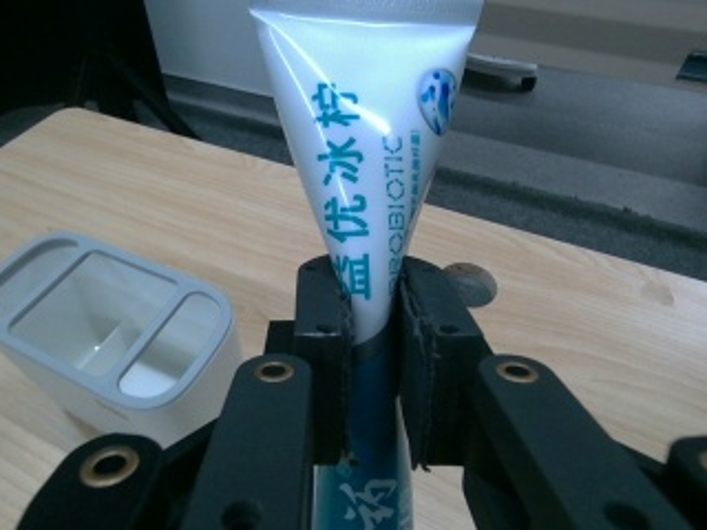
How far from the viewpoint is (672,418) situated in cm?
34.0

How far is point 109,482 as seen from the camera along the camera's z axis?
52mm

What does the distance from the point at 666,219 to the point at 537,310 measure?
115.8cm

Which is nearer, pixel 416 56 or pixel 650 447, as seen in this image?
pixel 416 56

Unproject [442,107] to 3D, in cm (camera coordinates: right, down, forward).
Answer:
(1.5, -2.6, 8.1)

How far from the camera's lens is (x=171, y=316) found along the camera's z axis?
0.255 m

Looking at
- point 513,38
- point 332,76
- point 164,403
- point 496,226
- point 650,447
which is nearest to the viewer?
point 332,76

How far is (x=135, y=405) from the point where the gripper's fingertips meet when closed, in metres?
0.155

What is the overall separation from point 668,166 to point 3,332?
1.688m

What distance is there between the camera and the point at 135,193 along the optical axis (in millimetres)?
485

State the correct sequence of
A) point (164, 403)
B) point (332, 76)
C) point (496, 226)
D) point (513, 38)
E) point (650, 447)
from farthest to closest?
point (513, 38) > point (496, 226) > point (650, 447) > point (164, 403) > point (332, 76)

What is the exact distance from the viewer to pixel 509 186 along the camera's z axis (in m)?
1.400

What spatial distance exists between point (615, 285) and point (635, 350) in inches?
2.48

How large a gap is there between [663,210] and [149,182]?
1353 millimetres

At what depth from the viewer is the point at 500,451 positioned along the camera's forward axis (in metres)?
0.063

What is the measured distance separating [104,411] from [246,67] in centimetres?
147.2

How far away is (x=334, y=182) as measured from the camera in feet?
0.271

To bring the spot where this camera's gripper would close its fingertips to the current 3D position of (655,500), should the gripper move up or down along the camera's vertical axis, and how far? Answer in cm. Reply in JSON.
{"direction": "down", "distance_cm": 1.7}

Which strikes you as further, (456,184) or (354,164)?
(456,184)

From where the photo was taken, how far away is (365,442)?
0.093 meters

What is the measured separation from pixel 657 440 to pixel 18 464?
1.397ft

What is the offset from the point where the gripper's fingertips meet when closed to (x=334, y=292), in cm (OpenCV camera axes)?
(-0.5, -0.1, -2.5)

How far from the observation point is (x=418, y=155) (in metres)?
0.082

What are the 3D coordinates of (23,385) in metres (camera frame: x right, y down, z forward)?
(-0.246, 0.090, 0.341)

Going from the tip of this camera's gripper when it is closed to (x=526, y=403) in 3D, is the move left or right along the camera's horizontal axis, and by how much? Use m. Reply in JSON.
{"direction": "right", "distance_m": 0.021}

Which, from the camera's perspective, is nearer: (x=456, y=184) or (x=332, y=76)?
(x=332, y=76)

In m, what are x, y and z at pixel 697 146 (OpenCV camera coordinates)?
(1.054, -0.364, 1.535)
